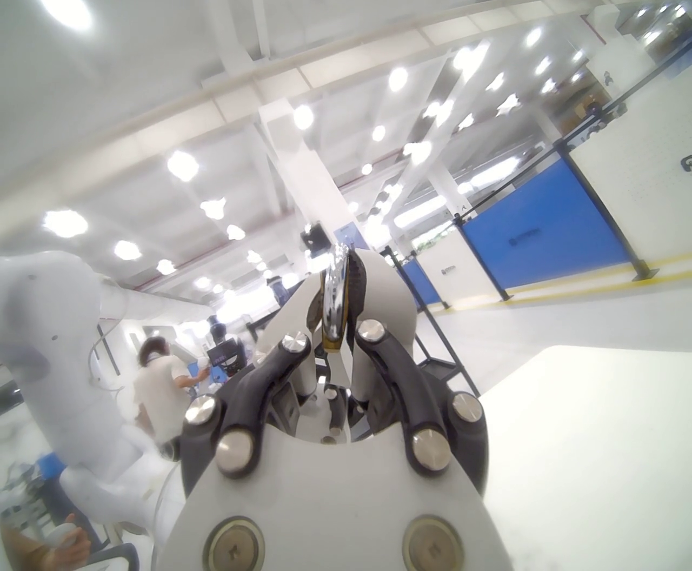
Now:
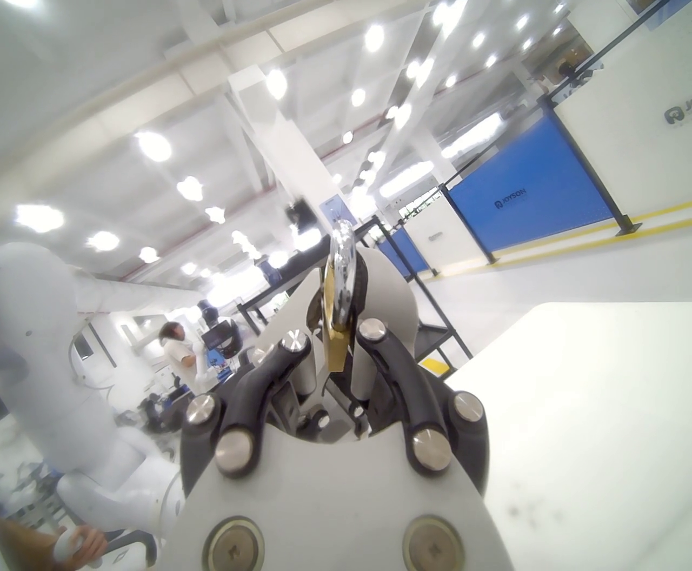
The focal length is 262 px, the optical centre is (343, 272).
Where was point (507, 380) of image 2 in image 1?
[512, 425]
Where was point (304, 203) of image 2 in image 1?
[319, 228]
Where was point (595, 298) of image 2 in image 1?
[611, 344]
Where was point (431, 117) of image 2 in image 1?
[448, 154]
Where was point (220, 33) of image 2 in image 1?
[255, 68]
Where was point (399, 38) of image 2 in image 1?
[421, 80]
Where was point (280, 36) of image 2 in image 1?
[309, 73]
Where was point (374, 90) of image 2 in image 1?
[395, 126]
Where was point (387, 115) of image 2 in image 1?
[404, 151]
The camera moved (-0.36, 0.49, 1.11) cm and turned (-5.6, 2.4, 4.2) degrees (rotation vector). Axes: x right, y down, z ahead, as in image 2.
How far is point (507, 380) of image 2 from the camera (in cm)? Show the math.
Match in image 1: (512, 425)
Lens distortion: too large to triangulate
Depth by eye ≈ 46.2 cm
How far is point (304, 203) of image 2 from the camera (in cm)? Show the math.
Match in image 1: (319, 228)
Lens distortion: small
Without the rotation = (319, 228) rotated by (5.6, -2.4, -4.2) degrees = (303, 203)
Disparity in x = 303 - 304 = -1 px, too small to triangulate
Depth by eye ≈ 368.2 cm
